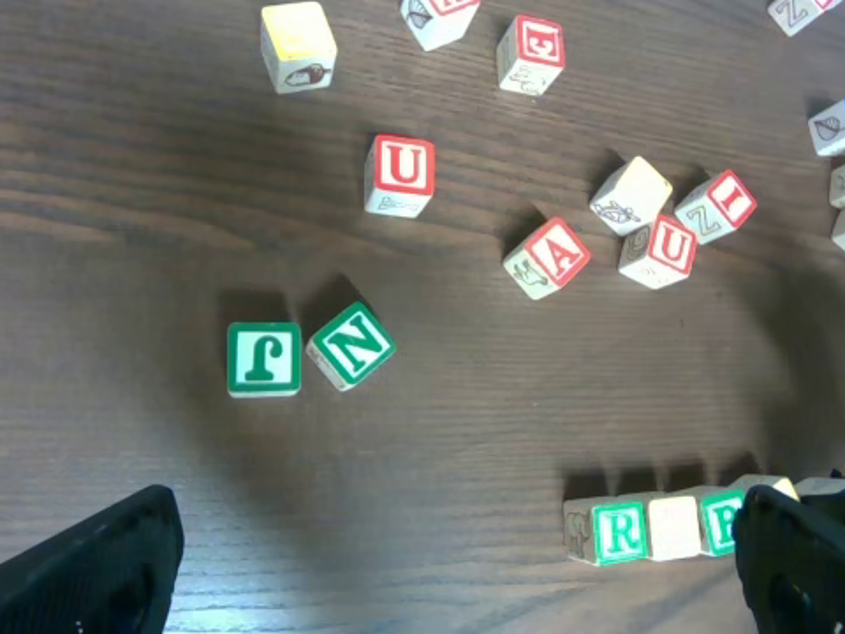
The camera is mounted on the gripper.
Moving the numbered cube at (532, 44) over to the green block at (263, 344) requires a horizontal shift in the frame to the left.
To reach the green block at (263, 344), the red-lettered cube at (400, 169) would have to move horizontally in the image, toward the left.
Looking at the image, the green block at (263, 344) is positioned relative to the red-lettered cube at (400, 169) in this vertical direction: down.
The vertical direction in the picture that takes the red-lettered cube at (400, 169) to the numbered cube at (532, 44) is up.
